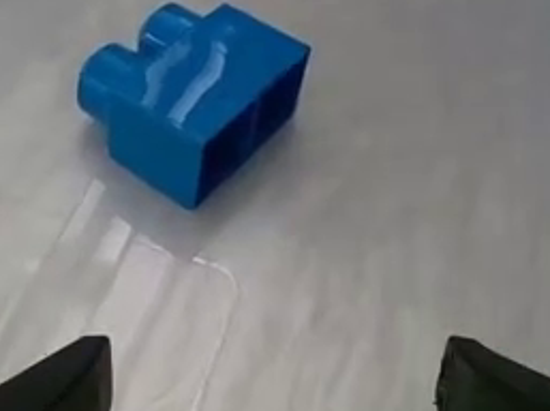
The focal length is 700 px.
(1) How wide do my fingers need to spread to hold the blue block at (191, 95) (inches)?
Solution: 2.6 in
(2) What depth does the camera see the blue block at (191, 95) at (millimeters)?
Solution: 213 mm
